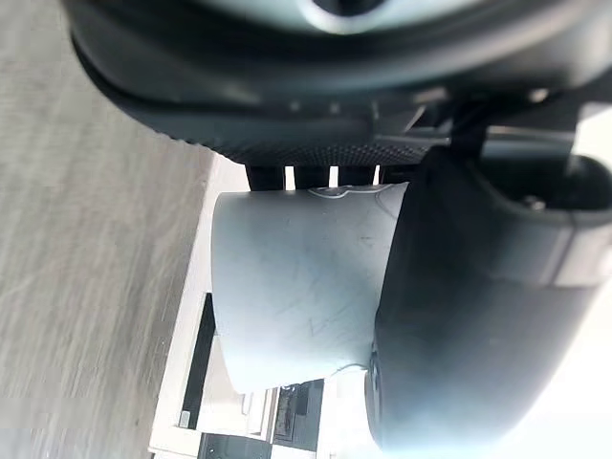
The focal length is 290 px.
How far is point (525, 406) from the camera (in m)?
0.058
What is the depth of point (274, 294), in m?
0.083
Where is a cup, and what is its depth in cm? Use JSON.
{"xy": [297, 287], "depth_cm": 8.3}
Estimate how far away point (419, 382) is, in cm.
6.4
